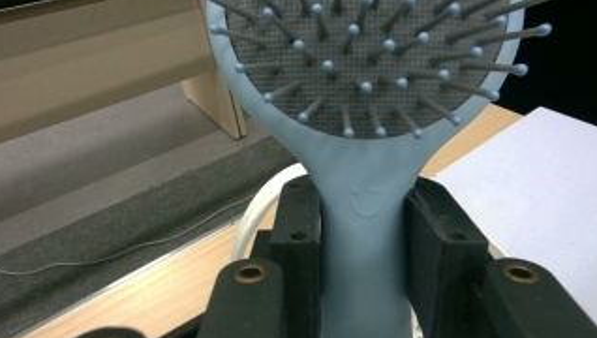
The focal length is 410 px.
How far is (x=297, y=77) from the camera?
85 mm

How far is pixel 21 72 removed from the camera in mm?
1302

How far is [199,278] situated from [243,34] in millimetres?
324

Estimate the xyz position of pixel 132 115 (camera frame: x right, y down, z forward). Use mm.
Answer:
(-852, -274, 2157)

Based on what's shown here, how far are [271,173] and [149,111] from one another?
35.82 inches

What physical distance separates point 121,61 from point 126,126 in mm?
706

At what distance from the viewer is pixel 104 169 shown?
1.784 m

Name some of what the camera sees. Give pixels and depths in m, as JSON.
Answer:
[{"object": "handle", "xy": [361, 237], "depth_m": 0.091}]

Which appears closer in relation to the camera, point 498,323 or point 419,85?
point 498,323

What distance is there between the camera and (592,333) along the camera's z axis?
0.053 meters

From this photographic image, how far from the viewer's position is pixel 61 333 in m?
0.344

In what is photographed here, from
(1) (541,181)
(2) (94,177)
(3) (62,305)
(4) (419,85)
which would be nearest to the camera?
(4) (419,85)

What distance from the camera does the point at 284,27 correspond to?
8.1 centimetres

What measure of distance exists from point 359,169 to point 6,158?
7.537 ft

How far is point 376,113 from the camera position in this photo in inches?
3.32

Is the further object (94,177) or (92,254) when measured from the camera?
(94,177)

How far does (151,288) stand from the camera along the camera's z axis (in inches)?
14.56

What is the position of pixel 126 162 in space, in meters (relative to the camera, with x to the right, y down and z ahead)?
(-0.744, -0.027, 1.819)
